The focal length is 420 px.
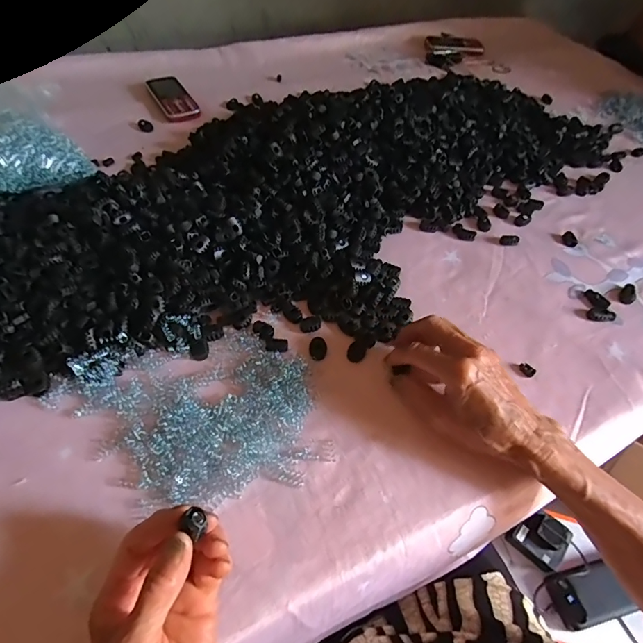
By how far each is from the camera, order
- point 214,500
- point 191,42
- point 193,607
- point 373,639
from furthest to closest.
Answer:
point 191,42 → point 373,639 → point 214,500 → point 193,607

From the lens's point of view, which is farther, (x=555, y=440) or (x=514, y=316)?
(x=514, y=316)

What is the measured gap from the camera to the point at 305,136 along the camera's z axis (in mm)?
523

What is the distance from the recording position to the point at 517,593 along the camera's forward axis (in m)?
0.411

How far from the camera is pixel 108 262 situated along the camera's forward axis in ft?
1.409

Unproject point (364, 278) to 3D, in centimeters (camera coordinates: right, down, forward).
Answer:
(4.7, -4.7, 45.2)

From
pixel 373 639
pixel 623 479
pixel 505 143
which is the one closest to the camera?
pixel 373 639

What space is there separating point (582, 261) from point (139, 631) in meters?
0.566

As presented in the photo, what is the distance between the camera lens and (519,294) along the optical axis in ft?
1.540

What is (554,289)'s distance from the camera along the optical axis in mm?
488

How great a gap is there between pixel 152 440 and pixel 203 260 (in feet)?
0.627

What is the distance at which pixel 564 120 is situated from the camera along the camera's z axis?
70.8 centimetres

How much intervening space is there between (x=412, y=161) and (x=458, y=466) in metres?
0.387

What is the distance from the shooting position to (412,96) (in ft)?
1.967

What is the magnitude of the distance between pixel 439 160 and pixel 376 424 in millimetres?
373

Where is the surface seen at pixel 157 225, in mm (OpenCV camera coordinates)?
(-179, -105, 455)

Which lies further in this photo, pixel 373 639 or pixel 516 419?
pixel 373 639

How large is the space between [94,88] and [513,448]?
78.1 cm

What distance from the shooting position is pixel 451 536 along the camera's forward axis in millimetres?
332

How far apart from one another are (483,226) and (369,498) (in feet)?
1.254

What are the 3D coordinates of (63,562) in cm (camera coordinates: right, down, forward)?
(-18.0, 16.8, 29.0)

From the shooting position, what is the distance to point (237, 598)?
28.2 cm

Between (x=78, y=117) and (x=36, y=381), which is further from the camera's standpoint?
(x=78, y=117)
